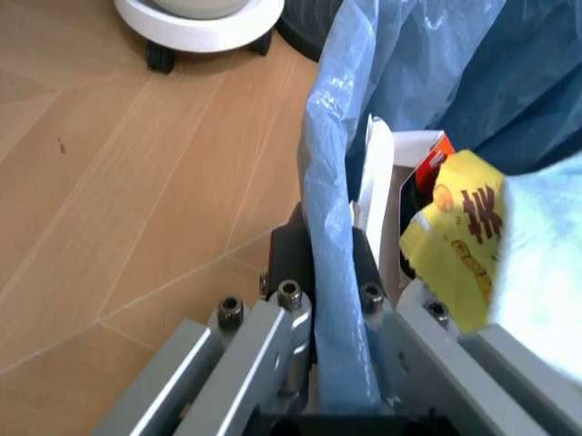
What's the depth of pixel (203, 45) in this frame (cm)?
59.3 centimetres
Which is farther from the spot the photo was taken from, pixel (100, 91) or pixel (267, 54)?
pixel (267, 54)
Is pixel (144, 24) nearer to the camera than pixel (30, 376), or the other way round?
pixel (30, 376)
Along the viewing direction, how far away is pixel (181, 174) (cm)?
55.3 centimetres
What distance separates pixel (90, 136) from the camera (cm)?
56.4 centimetres
How far apart are pixel (144, 24) and pixel (203, 45) in real space, point to point (cm)?
11.9 centimetres
